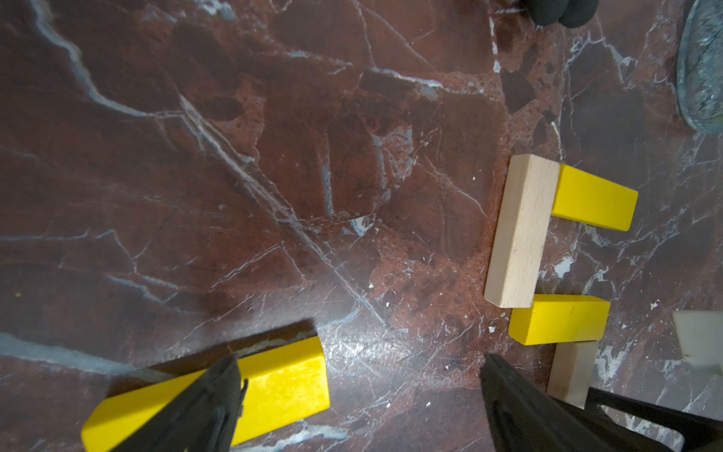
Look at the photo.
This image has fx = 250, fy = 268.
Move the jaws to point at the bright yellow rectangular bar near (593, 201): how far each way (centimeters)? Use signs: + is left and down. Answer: -16.2, -2.2
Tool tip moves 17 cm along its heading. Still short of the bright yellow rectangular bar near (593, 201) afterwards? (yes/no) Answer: no
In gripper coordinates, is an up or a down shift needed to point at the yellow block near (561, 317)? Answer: down
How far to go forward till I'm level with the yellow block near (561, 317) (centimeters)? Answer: 7.1
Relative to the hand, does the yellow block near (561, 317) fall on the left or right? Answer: right
